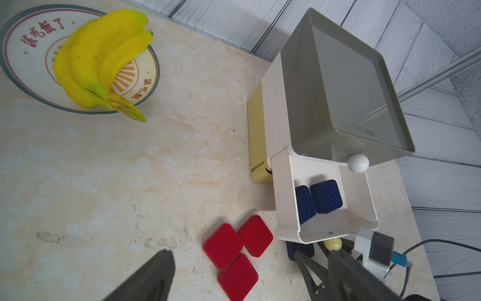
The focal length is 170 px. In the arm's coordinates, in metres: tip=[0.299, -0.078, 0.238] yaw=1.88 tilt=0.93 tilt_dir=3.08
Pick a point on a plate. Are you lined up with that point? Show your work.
Plate: at (54, 24)
Spot straight below the gripper: (187, 238)
Error right in the image ≈ -0.250 m
Error up in the image ≈ 0.308 m
Image right, in the arm's axes = (cos(yaw), sin(yaw)) = (cos(1.88), sin(1.88)) = (-0.304, 0.953)
Image up, in the arm's axes = (-sin(yaw), cos(yaw)) = (-0.953, -0.304)
Move = error right × image right + error up × image up = -0.250 × (-0.304, 0.953) + 0.308 × (-0.953, -0.304) = (-0.218, -0.332) m
Goal = tip + move = (0.299, -0.078) + (-0.218, -0.332) = (0.081, -0.410) m
Length of the move = √((-0.218)² + (-0.332)²) = 0.397 m
Lined up (within 0.02 m)? 0.397 ≥ 0.02, so no
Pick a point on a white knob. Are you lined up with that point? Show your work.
White knob: at (358, 161)
Spot straight below the gripper: (187, 238)
Error right in the image ≈ 0.205 m
Error up in the image ≈ 0.100 m
Image right, in the arm's axes = (cos(yaw), sin(yaw)) = (cos(1.88), sin(1.88)) = (-0.304, 0.953)
Image up, in the arm's axes = (-sin(yaw), cos(yaw)) = (-0.953, -0.304)
Move = error right × image right + error up × image up = 0.205 × (-0.304, 0.953) + 0.100 × (-0.953, -0.304) = (-0.158, 0.165) m
Goal = tip + move = (0.299, -0.078) + (-0.158, 0.165) = (0.141, 0.087) m
Length of the move = √((-0.158)² + 0.165²) = 0.228 m
Lined up (within 0.02 m)? 0.228 ≥ 0.02, so no
